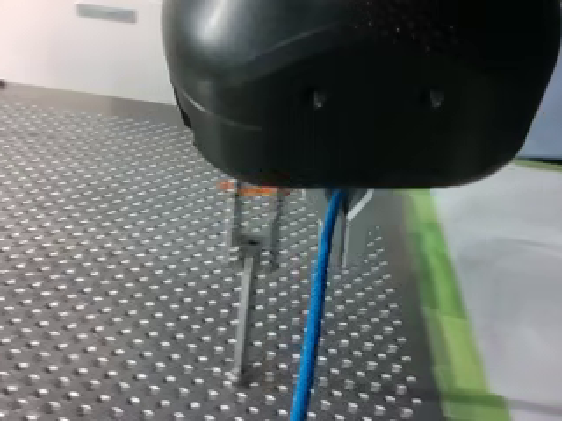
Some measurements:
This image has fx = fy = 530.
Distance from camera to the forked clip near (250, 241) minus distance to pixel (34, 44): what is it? around -85.2 centimetres
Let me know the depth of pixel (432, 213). around 61.7 centimetres
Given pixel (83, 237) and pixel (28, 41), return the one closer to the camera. pixel (83, 237)
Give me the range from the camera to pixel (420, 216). around 60.6 centimetres
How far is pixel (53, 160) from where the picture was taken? around 60.0 centimetres
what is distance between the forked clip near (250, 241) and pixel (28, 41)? around 106.2 centimetres
